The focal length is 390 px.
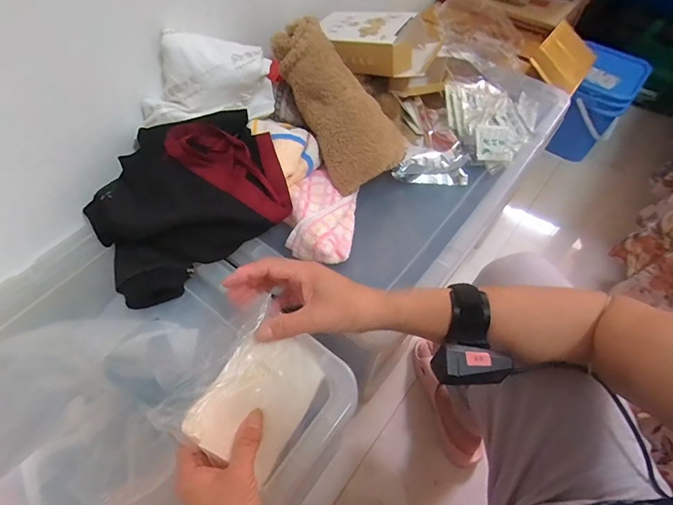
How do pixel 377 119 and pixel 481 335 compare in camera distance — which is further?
pixel 377 119

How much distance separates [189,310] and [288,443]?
0.232 meters

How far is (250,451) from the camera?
1.086 feet

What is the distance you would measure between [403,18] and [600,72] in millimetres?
750

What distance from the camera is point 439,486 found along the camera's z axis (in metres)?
0.750

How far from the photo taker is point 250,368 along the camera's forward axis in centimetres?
36.1

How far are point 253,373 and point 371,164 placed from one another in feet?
1.108

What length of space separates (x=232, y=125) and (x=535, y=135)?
544 millimetres

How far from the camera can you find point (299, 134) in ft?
1.924

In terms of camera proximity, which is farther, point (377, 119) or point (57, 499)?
point (377, 119)

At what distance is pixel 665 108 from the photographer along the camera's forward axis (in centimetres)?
113.4

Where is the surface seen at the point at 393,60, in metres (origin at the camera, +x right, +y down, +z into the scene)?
(0.094, -0.319, 0.642)

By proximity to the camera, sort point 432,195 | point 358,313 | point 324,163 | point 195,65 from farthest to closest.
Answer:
1. point 432,195
2. point 324,163
3. point 195,65
4. point 358,313

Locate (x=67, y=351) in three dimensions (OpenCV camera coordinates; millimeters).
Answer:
(-360, 132, 519)

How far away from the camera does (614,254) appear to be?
0.870m

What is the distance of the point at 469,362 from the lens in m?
0.350

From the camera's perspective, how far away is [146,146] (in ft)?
1.703

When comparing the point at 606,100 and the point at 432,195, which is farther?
the point at 606,100

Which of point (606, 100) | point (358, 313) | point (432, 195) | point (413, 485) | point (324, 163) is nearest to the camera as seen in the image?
point (358, 313)

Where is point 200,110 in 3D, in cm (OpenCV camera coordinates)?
(-20.6, -21.4, 58.4)

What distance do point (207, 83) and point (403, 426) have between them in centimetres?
72.4

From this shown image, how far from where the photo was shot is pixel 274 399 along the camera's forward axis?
0.378m

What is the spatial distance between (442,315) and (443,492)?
1.854 ft
